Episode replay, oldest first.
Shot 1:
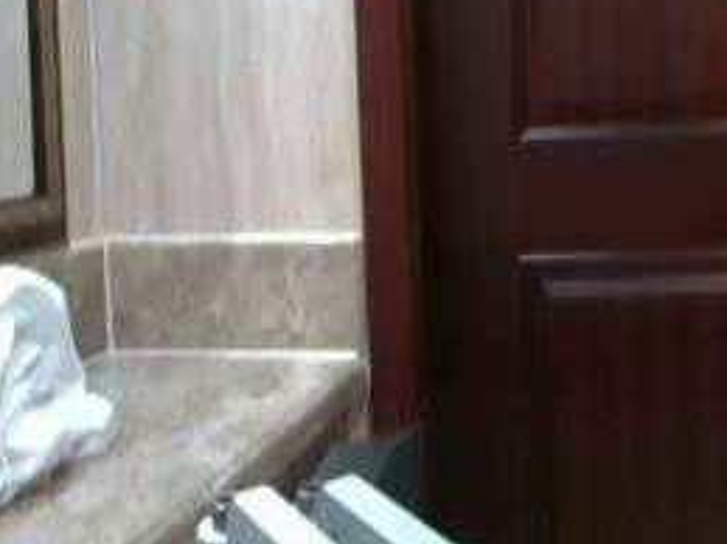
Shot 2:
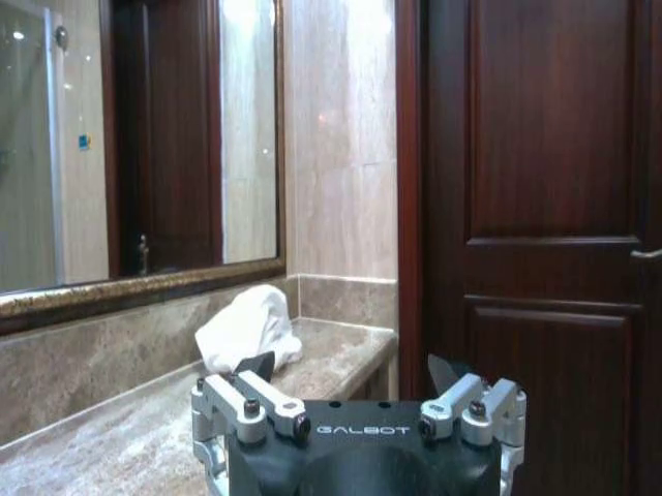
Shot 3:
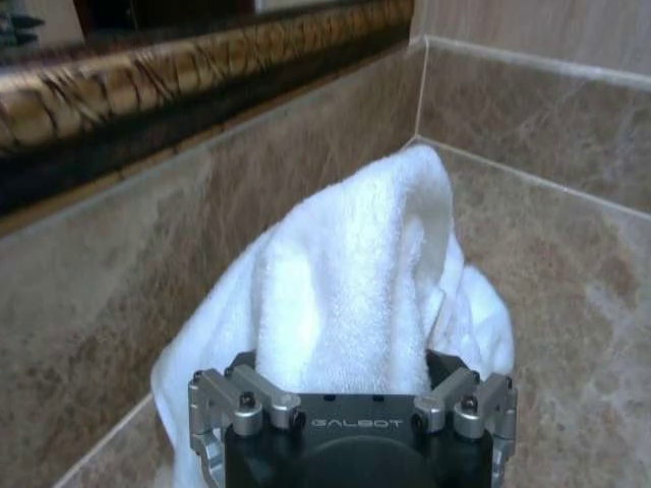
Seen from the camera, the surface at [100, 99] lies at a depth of sixteen centimetres.
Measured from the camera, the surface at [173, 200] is twenty-two centimetres away.
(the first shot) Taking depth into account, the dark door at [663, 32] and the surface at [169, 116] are seventy centimetres apart.
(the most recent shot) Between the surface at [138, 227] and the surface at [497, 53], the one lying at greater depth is the surface at [497, 53].
